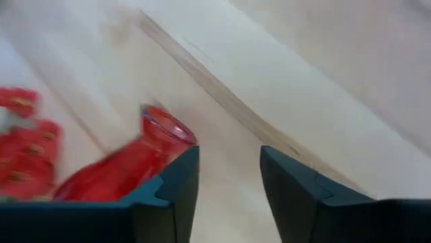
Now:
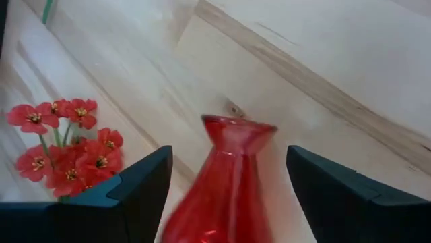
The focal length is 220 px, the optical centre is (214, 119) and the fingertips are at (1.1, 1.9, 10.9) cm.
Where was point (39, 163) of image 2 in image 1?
out of view
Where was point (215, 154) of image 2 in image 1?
[139, 141]
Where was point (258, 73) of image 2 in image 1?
[182, 82]
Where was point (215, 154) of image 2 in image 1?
[140, 141]
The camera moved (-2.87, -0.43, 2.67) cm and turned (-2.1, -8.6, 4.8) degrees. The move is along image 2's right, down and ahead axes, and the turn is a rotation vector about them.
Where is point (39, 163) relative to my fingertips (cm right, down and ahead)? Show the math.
In image 1: out of view, so can't triangulate
Depth ≈ 19.5 cm
Right of the camera ≈ -15.7 cm
Down from the camera ≈ 3.9 cm
Offset = (right, down, depth) - fingertips = (-15.7, 3.9, 19.5) - (1.1, 1.9, 10.9) = (-16.8, 2.0, 8.6) cm
Would the fingertips close on that exact spot? no
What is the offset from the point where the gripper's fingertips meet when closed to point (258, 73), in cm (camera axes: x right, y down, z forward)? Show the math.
In image 1: (182, 82)
Lens distortion: small
Corrected for the turn = (182, 82) rotated by (2.1, 8.6, -4.8) degrees = (212, 76)
Parallax in x = 212 - 258 = -46 px
Pixels from centre = 212 - 214 = -2 px
Depth = (focal length * move right - pixels from centre * move ahead) / parallax = (220 * (-2.87) - (-2) * 2.67) / (-46) = (-631.4 - (-5.34)) / (-46) = -626.06 / (-46) = 13.6 cm
Right of the camera = (x - centre x) * depth / focal length = (258 - 214) * 13.6 / 220 = 2.7 cm
Down from the camera = (y - centre y) * depth / focal length = (73 - 119) * 13.6 / 220 = -2.8 cm
Offset = (right, down, depth) - fingertips = (2.7, -2.8, 13.6) - (1.1, 1.9, 10.9) = (1.6, -4.7, 2.7) cm
Would the fingertips close on that exact spot? no
